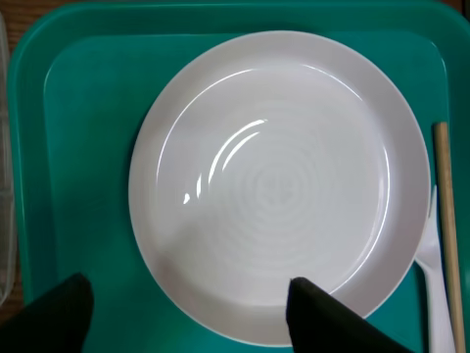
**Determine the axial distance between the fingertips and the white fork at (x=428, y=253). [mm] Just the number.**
99

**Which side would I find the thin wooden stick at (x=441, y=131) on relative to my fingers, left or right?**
right

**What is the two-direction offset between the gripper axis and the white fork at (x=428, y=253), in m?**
0.162 to the right, then 0.068 down

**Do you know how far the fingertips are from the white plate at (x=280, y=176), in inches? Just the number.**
5.1

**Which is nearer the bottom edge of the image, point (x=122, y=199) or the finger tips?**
the finger tips

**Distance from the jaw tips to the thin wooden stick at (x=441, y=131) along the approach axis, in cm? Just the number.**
13.8

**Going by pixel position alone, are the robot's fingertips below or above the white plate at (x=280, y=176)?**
below

